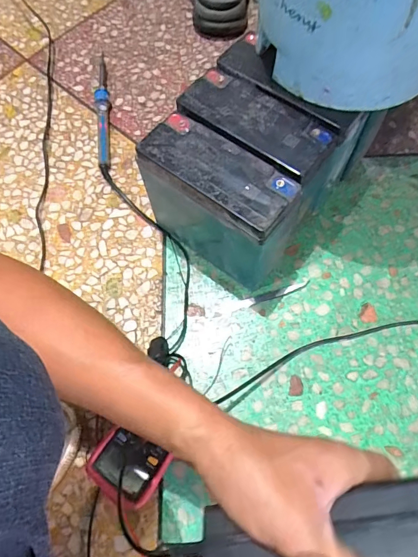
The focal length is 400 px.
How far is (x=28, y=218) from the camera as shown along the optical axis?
605 mm

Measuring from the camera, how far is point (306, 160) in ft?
1.385

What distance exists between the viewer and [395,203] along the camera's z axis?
59.4 centimetres

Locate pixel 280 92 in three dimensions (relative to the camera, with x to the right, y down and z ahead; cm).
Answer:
(8.2, -21.4, 46.1)

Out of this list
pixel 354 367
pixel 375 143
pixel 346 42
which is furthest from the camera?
pixel 375 143

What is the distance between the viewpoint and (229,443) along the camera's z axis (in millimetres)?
237

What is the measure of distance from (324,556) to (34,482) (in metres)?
0.146

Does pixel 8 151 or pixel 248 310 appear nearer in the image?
pixel 248 310

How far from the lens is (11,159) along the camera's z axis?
65.2 cm

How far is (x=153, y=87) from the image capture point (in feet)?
2.282

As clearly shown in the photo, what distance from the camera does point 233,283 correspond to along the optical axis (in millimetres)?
550

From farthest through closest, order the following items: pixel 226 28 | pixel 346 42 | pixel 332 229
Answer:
pixel 226 28
pixel 332 229
pixel 346 42

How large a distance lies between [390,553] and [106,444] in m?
0.309

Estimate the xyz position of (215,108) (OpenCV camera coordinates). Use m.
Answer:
(0.008, -0.192, 0.453)

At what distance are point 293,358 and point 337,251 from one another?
0.553 feet

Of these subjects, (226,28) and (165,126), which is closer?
(165,126)

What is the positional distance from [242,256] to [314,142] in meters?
0.155

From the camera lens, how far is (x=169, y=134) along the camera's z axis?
444 mm

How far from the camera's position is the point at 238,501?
221 mm

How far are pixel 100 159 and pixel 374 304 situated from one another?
463 millimetres

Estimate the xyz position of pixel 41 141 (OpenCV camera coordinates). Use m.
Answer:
(-0.275, -0.224, 0.657)

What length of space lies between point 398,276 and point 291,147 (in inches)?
9.85

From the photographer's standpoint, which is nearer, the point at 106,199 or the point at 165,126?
the point at 165,126
